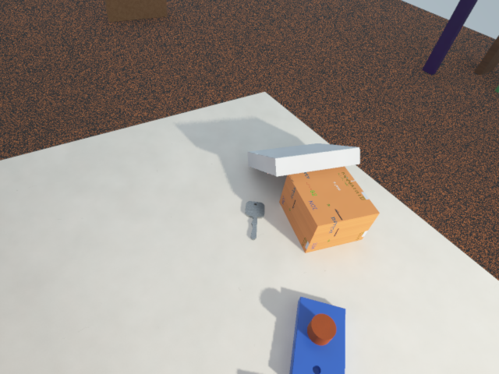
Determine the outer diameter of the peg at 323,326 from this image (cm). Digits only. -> 2
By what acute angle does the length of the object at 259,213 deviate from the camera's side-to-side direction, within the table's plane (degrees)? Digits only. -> 87
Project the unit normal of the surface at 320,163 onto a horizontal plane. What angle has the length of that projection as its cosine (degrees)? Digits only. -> 35
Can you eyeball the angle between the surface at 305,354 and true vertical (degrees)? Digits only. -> 90
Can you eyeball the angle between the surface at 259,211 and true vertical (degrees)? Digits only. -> 89
